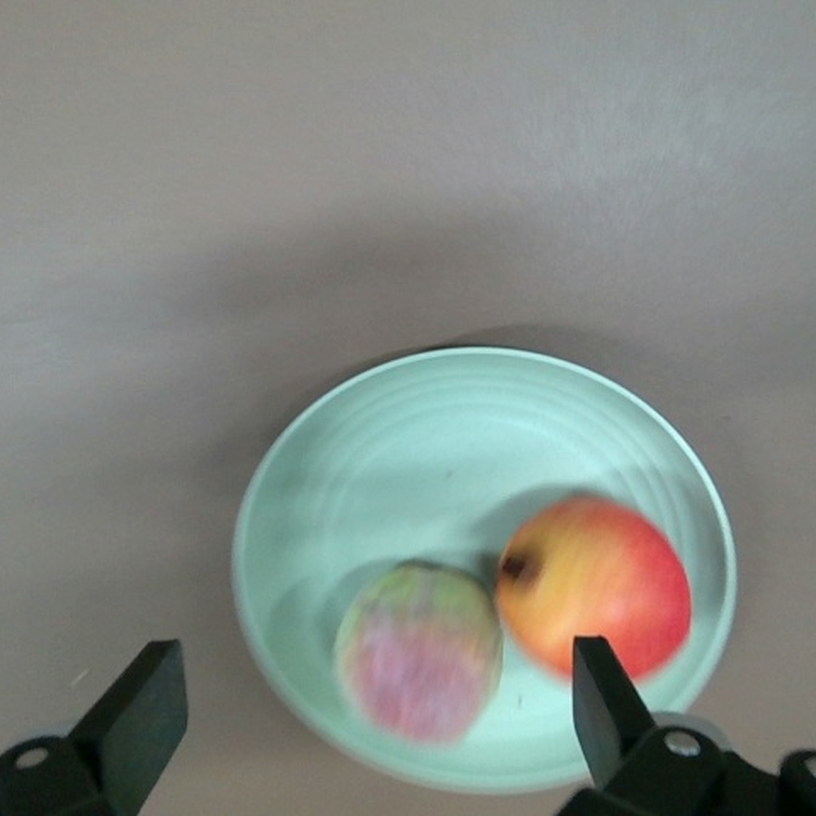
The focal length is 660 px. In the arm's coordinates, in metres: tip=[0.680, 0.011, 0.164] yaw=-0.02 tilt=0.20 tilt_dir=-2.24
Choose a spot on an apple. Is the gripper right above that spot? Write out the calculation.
Apple: at (585, 568)
Going straight down, the gripper lands at: (435, 448)
Gap right in the image: about 0.064 m
Gap up in the image: about -0.027 m
Image right, in the arm's axes = (cos(yaw), sin(yaw)) = (cos(-0.02), sin(-0.02)) = (1.000, -0.020)
Image up, in the arm's axes = (-sin(yaw), cos(yaw)) = (0.020, 1.000)
Move = gap right * image right + gap up * image up = 0.064 * (1.000, -0.020) + (-0.027) * (0.020, 1.000) = (0.063, -0.028) m
New position = tip + move = (0.680, 0.011) + (0.063, -0.028) = (0.743, -0.017) m
Distance to move = sqrt(0.063^2 + (-0.028)^2) = 0.069 m
Lined up (within 0.02 m)? 0.069 >= 0.02, so no
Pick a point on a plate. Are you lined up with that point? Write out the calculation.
Plate: at (420, 459)
Going straight down, the gripper lands at: (435, 448)
Gap right in the image: about -0.007 m
Gap up in the image: about -0.006 m
Image right, in the arm's axes = (cos(yaw), sin(yaw)) = (cos(-0.02), sin(-0.02)) = (1.000, -0.020)
Image up, in the arm's axes = (-sin(yaw), cos(yaw)) = (0.020, 1.000)
Move = gap right * image right + gap up * image up = -0.007 * (1.000, -0.020) + (-0.006) * (0.020, 1.000) = (-0.007, -0.006) m
New position = tip + move = (0.680, 0.011) + (-0.007, -0.006) = (0.673, 0.005) m
Distance to move = sqrt((-0.007)^2 + (-0.006)^2) = 0.009 m
Lined up (within 0.02 m)? 0.009 < 0.02, so yes
